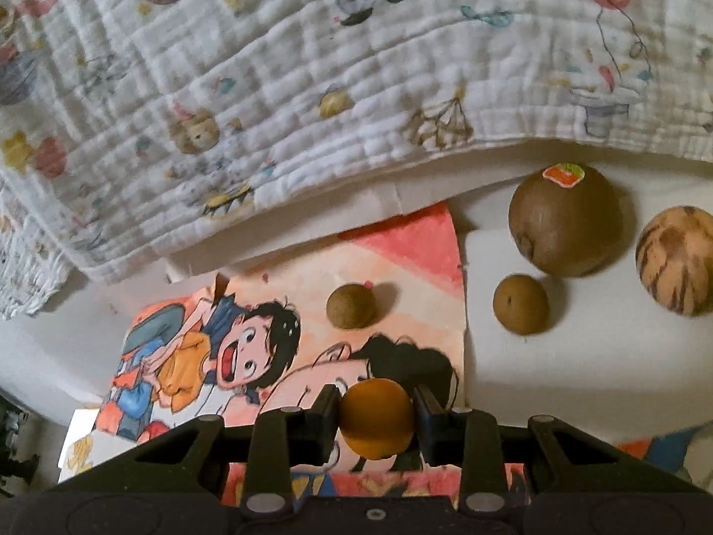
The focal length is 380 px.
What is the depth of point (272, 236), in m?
0.238
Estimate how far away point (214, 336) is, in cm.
28.5
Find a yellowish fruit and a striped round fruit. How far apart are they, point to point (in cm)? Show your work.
Yellowish fruit: at (376, 410), depth: about 12.7 cm
Striped round fruit: at (684, 250), depth: about 11.3 cm
Difference across the image: about 13.9 cm
Depth difference = 12.7 - 11.3 = 1.4 cm
Total distance = sqrt(difference across the image^2 + depth difference^2) = sqrt(13.9^2 + 1.4^2) = 14.0 cm
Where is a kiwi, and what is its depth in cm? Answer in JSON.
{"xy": [565, 216], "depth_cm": 15.4}
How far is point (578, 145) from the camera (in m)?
0.164
